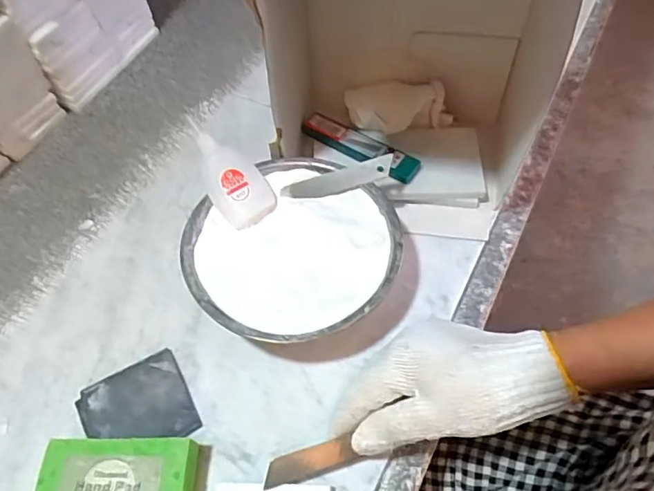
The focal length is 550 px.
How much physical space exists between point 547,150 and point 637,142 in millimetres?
1272

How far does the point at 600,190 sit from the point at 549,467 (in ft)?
4.230

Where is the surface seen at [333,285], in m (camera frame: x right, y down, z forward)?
(0.005, 0.030, 0.407)

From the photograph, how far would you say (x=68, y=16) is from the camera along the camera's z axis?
564mm

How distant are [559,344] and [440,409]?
8.0 centimetres

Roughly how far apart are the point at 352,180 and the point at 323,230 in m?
0.048

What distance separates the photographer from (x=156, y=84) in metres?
0.621

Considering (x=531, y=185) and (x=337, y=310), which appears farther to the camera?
(x=531, y=185)

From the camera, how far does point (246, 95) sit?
59.0 centimetres

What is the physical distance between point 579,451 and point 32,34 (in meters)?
0.608

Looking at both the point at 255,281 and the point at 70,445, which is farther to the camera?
the point at 255,281

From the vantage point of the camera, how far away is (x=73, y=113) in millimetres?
603

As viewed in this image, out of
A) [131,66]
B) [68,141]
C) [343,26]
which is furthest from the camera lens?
[131,66]

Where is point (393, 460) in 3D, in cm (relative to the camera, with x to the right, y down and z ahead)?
(4.6, 15.0, 38.2)

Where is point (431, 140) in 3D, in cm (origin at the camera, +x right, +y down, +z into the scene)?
(9.7, -9.8, 50.5)

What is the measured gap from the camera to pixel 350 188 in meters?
0.449

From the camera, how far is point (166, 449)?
0.353m

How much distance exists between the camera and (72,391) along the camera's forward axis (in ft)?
1.344

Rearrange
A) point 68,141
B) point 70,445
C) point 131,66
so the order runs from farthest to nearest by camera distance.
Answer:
point 131,66
point 68,141
point 70,445

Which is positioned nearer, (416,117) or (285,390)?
(285,390)

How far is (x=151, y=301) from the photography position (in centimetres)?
44.9

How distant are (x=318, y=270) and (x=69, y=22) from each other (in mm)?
390

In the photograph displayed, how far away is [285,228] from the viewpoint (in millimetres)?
444
